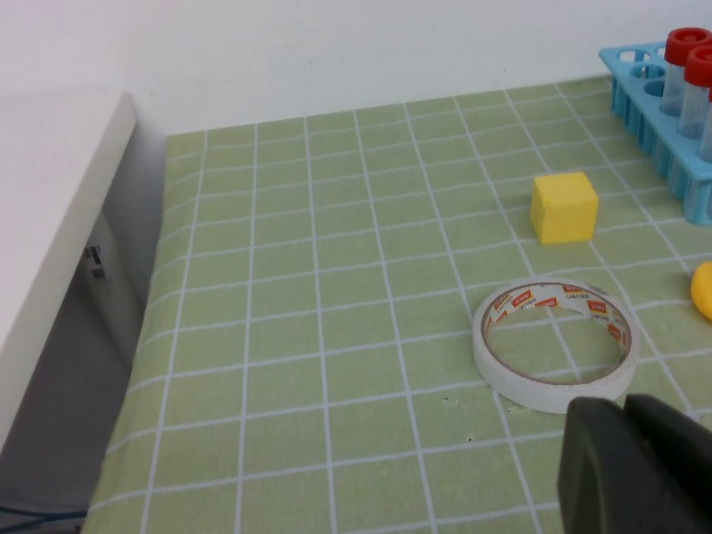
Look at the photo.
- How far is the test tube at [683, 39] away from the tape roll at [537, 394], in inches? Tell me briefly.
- From the test tube at [683, 39] to the tape roll at [537, 394] it is 12.6 inches.
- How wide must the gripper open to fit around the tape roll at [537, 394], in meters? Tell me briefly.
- The tape roll at [537, 394] has a width of 0.099 meters.
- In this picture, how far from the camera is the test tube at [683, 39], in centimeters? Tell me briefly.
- The z-distance from the camera to the test tube at [683, 39] is 52.8 centimeters.
